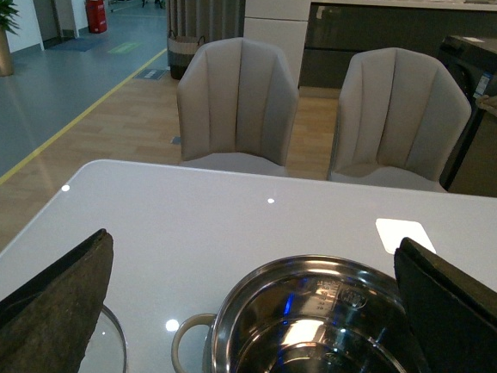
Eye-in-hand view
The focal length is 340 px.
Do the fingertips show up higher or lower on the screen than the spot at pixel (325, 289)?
higher
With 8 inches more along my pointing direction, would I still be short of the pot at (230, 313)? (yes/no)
no
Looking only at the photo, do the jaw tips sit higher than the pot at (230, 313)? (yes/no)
yes
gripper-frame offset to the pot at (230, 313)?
right by 0.1 inches; down by 8.8 inches; forward by 5.8 inches
